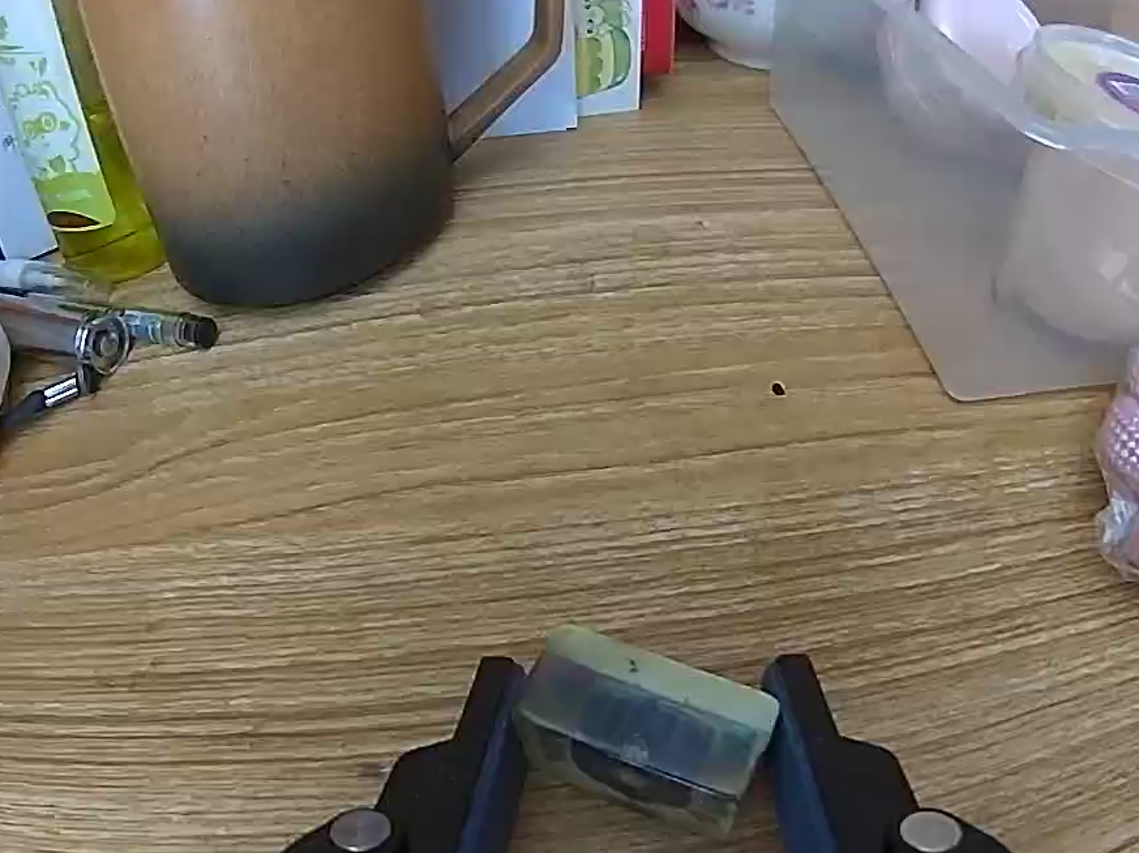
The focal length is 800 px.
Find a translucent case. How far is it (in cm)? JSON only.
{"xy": [642, 731], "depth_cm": 10.4}
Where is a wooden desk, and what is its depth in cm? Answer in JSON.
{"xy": [650, 416], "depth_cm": 17.0}
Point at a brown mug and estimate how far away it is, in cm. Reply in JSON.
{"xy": [257, 67], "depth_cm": 13.7}
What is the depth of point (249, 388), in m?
0.174
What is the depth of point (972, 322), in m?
0.155
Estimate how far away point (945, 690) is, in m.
0.131
